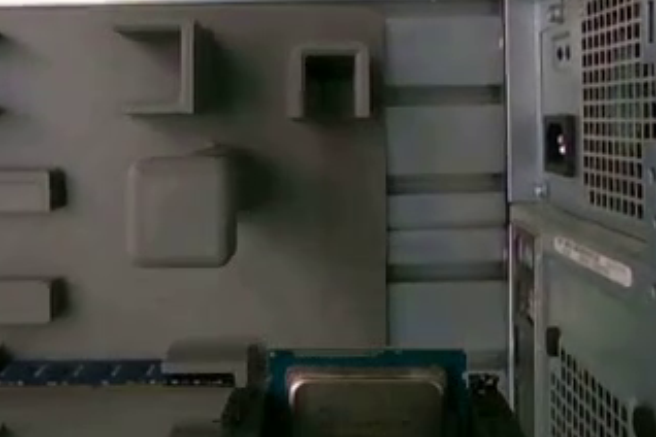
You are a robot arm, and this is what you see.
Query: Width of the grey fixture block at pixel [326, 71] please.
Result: 3.3 cm
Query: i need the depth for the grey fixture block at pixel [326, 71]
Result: 34.6 cm
